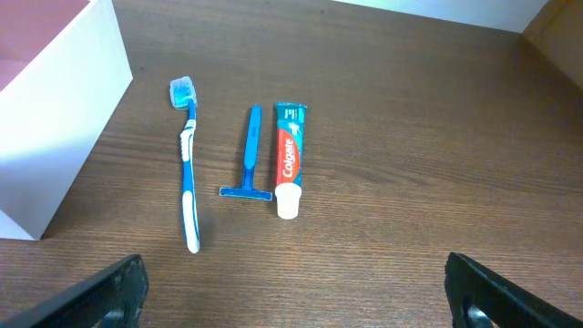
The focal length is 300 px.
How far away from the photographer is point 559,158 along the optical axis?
366 millimetres

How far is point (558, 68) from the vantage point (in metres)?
0.541

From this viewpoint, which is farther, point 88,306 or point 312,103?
point 312,103

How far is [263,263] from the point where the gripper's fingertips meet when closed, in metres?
0.133

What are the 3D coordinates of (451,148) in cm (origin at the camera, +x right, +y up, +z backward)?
(18.9, 1.6, -34.2)

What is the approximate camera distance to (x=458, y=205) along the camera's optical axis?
0.289m

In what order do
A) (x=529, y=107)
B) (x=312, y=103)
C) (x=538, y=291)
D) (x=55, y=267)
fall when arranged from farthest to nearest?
(x=529, y=107) → (x=312, y=103) → (x=538, y=291) → (x=55, y=267)

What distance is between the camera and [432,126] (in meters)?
0.363

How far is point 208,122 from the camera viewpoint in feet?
0.990

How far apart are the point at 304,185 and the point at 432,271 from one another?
12.7cm

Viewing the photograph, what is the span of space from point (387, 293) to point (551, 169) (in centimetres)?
28.9

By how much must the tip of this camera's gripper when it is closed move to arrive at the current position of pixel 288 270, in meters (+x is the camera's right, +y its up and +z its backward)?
(0.000, -0.045, -0.126)

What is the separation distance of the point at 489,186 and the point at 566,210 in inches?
3.28

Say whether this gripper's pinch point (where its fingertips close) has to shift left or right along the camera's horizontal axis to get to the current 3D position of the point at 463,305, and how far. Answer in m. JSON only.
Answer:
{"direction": "right", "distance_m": 0.051}

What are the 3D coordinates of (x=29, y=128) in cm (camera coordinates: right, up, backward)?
(-15.9, 2.1, -18.0)

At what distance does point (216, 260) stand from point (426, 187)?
213 millimetres

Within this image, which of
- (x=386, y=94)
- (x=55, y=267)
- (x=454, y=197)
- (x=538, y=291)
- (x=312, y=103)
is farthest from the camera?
(x=386, y=94)

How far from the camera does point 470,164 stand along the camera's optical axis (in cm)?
33.0

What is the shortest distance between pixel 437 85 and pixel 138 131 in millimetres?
398

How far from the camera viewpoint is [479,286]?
7.7cm

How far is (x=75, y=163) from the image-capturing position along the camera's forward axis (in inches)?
9.21

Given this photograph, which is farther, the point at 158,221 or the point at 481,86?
the point at 481,86

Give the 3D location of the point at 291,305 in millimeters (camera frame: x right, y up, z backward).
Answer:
(2, -99, -205)

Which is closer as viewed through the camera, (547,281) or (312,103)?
(547,281)

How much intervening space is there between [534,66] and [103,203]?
2.267ft

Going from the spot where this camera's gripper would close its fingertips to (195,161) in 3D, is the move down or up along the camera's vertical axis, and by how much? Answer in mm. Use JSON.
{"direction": "up", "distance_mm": 36}

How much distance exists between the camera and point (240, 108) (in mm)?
323
